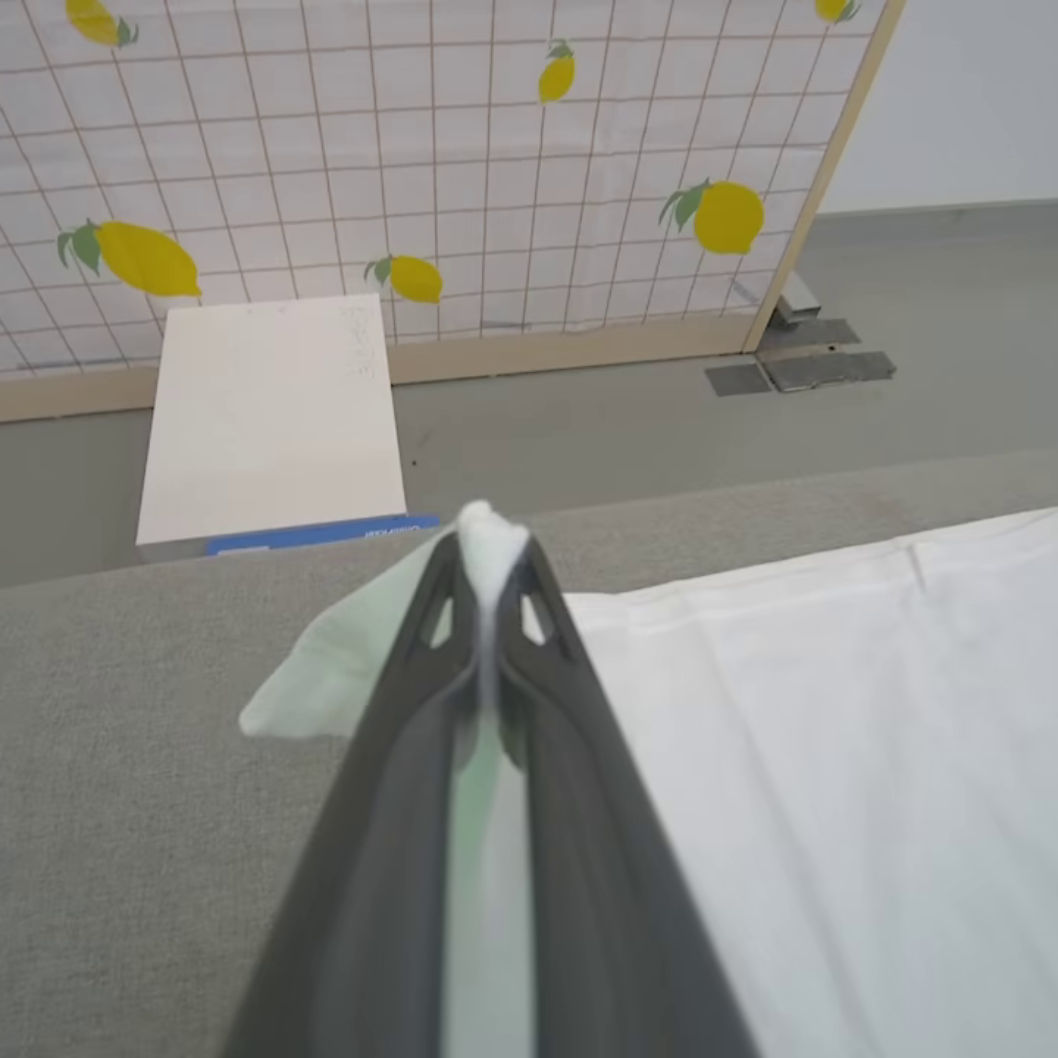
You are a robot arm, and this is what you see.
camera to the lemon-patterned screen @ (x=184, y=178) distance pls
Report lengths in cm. around 63.7 centimetres
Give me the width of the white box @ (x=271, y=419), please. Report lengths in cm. around 22.4 centimetres
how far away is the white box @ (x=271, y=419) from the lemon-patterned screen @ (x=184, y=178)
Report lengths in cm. around 22.6 centimetres
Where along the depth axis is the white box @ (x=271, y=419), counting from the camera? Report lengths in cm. around 67.3 centimetres
